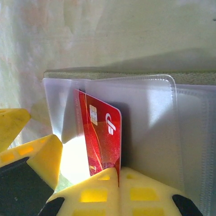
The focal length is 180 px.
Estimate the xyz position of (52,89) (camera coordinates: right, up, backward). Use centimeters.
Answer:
(-4.9, 1.6, -15.8)

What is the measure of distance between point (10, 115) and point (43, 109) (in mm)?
53

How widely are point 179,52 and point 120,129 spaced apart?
4.8 cm

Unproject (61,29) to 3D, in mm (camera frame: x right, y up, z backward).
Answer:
(-33, 55, -124)

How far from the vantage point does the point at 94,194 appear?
0.073 meters

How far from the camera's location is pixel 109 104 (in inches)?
3.92

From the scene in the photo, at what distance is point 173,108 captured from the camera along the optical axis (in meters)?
0.074

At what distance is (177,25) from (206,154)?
2.03 inches

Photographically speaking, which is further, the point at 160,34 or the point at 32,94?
the point at 32,94

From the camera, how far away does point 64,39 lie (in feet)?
0.408

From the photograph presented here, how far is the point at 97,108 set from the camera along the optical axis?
0.360 ft

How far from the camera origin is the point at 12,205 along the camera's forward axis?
0.112 m

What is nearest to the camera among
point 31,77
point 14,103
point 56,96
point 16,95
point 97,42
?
point 97,42

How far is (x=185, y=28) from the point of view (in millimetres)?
64

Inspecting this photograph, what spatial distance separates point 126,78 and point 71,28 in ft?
0.183

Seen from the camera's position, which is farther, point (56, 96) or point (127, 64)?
point (56, 96)

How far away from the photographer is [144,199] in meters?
0.072

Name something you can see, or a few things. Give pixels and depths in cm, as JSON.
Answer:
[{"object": "red credit card", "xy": [103, 135], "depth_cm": 11.0}]
